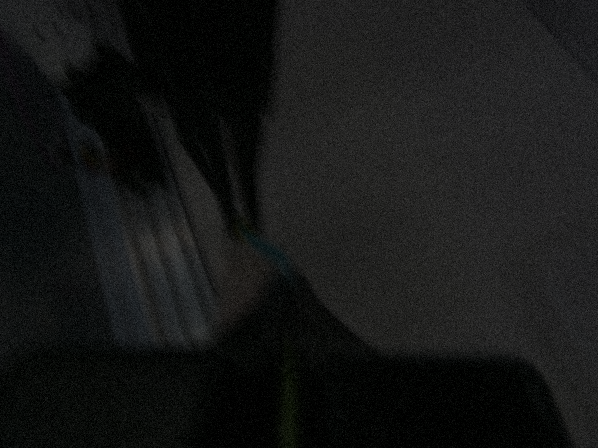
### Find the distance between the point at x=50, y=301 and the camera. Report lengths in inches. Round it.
18

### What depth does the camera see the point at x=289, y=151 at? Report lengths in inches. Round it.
22

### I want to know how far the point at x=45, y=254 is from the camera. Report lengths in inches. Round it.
19

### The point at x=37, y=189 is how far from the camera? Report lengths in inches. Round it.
21

